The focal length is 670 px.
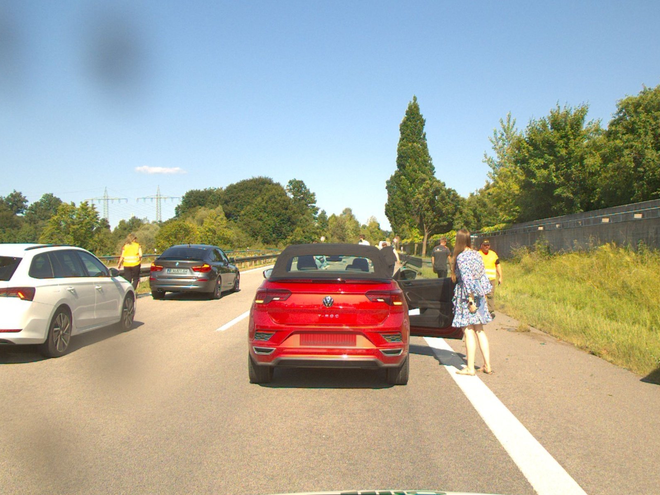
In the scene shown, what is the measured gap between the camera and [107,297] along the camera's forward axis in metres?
10.8

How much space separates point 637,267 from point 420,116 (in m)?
49.8

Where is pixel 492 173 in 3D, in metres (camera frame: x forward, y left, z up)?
(43.99, -10.83, 4.74)

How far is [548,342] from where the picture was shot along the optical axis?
35.4 ft

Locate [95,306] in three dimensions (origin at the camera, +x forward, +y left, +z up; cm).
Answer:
(1023, 354, -84)

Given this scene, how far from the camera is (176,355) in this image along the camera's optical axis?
30.8 ft

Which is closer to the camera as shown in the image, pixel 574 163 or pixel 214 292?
pixel 214 292

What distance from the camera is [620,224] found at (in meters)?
21.2

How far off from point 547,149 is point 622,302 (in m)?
15.6

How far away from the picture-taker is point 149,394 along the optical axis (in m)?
6.91

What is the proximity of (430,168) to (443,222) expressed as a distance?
1320 centimetres

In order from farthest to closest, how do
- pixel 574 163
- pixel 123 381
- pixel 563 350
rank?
pixel 574 163, pixel 563 350, pixel 123 381

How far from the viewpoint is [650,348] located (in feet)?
29.8

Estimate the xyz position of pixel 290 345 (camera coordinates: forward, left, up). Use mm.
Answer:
(6806, 399, -945)

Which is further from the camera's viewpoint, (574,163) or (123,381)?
(574,163)

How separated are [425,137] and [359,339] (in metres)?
60.1

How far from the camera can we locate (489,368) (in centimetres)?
815

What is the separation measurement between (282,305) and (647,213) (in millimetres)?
15784

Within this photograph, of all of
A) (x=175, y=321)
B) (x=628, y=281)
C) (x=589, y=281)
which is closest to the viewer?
(x=175, y=321)

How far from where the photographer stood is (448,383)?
7.60m

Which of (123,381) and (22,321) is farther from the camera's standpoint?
(22,321)

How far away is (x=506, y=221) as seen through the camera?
40.1 metres

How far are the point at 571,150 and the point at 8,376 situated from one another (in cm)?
2624
